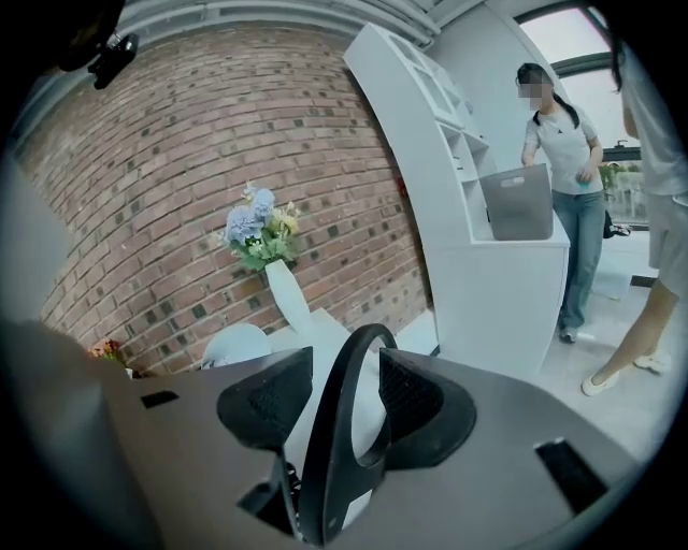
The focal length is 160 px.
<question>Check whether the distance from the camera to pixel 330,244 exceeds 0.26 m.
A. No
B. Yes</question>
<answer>B</answer>
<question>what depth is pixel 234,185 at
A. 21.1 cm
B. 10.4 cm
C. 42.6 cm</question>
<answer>C</answer>
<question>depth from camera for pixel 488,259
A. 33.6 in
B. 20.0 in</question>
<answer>B</answer>
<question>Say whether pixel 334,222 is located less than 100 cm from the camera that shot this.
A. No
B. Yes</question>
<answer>B</answer>
